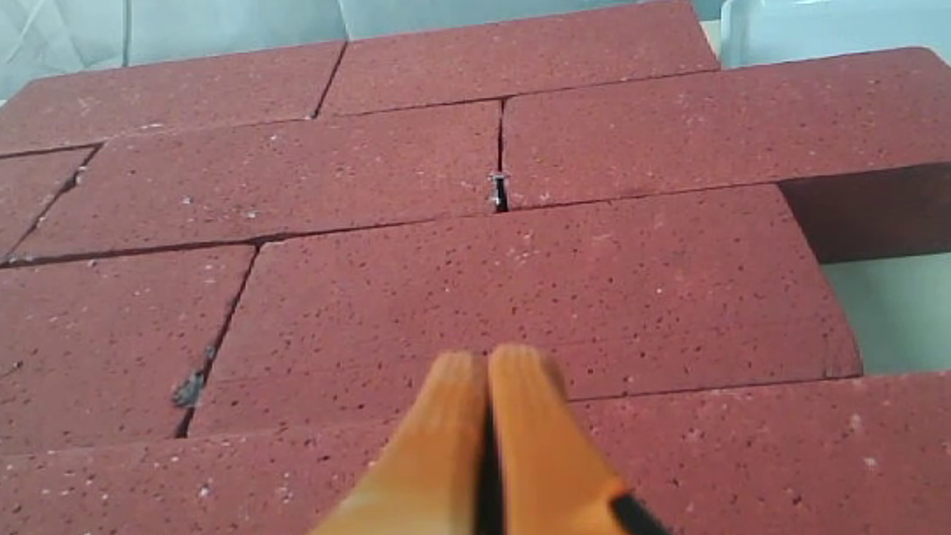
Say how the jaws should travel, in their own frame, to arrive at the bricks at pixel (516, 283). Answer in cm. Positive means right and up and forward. (1.2, -9.0, 21.8)
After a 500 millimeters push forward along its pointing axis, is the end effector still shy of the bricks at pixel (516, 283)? no
